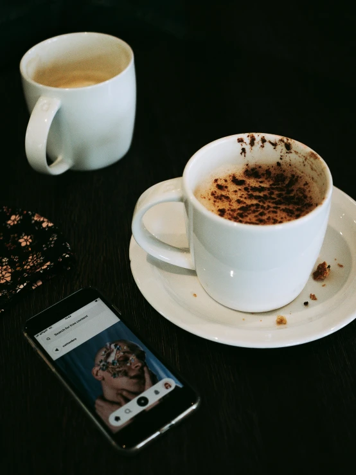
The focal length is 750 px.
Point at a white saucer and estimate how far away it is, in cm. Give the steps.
Pixel: (249, 326)
Edge pixels: (135, 281), (355, 289)
Size in the image = sqrt((355 - 135)^2 + (289 - 281)^2) = 220 px
True size: about 16.4 cm
Depth = focal length * true size / size in the image = 750 * 16.4 / 220 = 55.9 cm
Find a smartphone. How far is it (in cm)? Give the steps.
Pixel: (110, 369)
Edge pixels: (49, 308), (169, 427)
Size in the image = sqrt((169 - 49)^2 + (427 - 308)^2) = 169 px
True size: about 11.8 cm
Depth = focal length * true size / size in the image = 750 * 11.8 / 169 = 52.4 cm
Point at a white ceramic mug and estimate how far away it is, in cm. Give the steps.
Pixel: (234, 243)
Edge pixels: (148, 189), (315, 257)
Size in the image = sqrt((315 - 148)^2 + (257 - 189)^2) = 180 px
True size: about 12.8 cm
Depth = focal length * true size / size in the image = 750 * 12.8 / 180 = 53.3 cm
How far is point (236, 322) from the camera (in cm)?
54.4
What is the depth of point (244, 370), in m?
0.534
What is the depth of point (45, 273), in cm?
60.0
